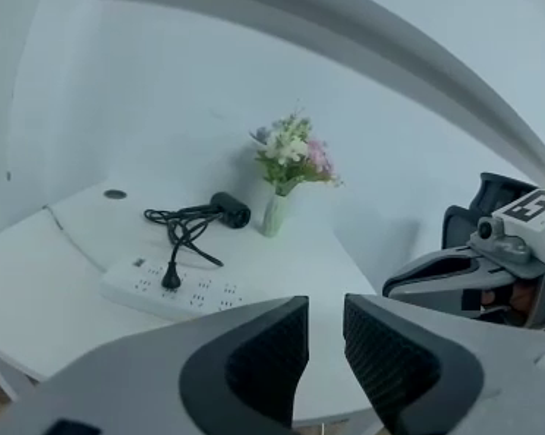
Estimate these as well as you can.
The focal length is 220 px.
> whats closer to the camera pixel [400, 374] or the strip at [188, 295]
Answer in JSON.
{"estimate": "pixel [400, 374]"}
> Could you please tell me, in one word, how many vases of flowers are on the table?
One
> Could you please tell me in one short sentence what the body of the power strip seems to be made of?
It seems to be made of plastic.
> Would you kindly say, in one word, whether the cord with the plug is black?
Yes
